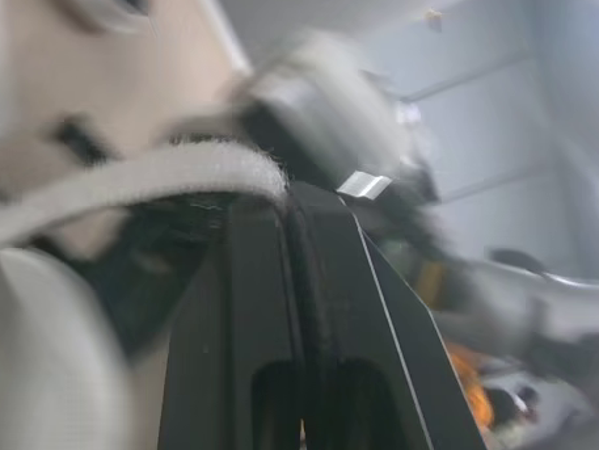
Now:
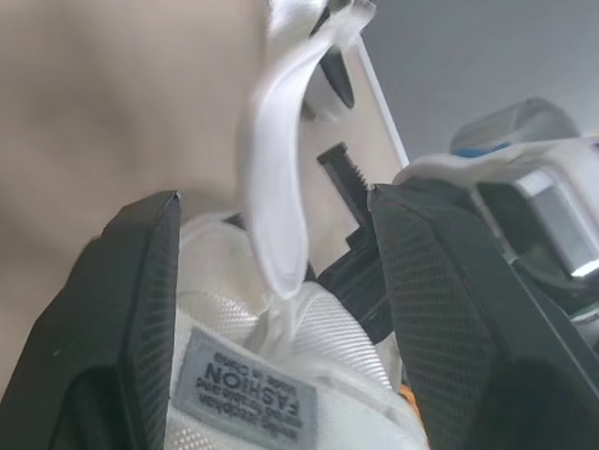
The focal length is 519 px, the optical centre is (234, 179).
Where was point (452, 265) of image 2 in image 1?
on the gripper
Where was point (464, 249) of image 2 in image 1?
on the gripper
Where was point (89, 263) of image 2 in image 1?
on the gripper
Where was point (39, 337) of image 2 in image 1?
on the gripper
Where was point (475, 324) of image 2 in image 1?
on the gripper
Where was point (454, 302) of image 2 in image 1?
on the gripper
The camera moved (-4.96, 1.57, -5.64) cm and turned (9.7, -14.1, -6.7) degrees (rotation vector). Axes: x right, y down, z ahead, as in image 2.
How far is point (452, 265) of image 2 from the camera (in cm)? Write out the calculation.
Match in image 1: it moves with the camera, so can't triangulate
Depth ≈ 6.8 cm
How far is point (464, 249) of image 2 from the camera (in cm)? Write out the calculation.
Match in image 1: it moves with the camera, so can't triangulate
Depth ≈ 7.0 cm
